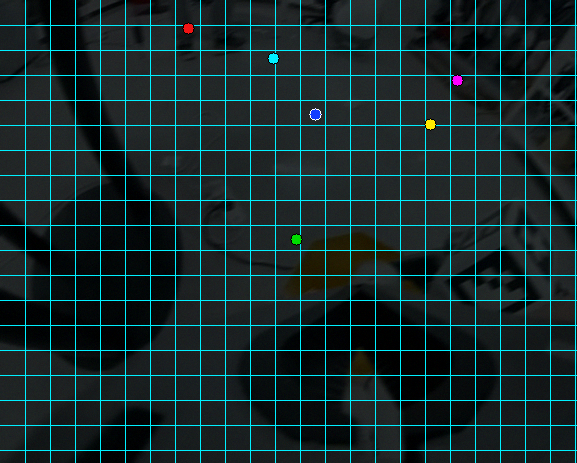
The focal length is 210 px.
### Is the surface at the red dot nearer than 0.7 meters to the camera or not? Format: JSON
{"estimate": false}

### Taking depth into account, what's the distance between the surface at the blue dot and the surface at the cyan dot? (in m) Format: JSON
{"estimate_m": 0.772}

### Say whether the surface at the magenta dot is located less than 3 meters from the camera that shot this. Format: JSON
{"estimate": true}

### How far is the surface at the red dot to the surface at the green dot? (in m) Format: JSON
{"estimate_m": 1.552}

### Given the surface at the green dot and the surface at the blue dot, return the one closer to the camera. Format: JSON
{"estimate": "surface at the green dot"}

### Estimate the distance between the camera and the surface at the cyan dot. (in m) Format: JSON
{"estimate_m": 1.282}

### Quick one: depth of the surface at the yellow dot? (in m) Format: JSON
{"estimate_m": 1.112}

